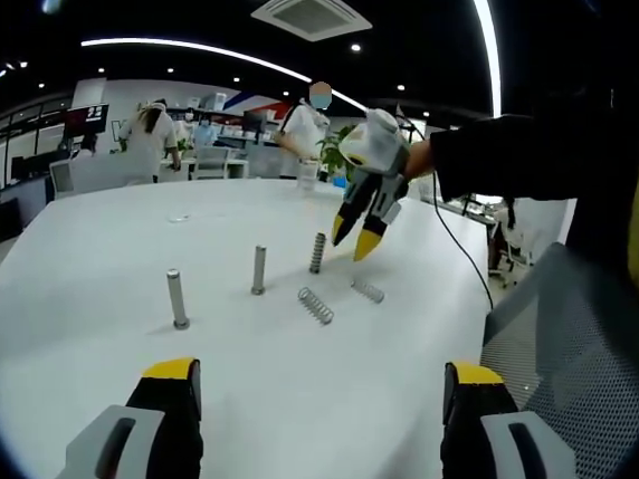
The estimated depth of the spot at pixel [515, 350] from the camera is 18.1 centimetres.
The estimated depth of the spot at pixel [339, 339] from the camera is 21.5 centimetres.
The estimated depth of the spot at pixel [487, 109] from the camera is 319.4 centimetres.
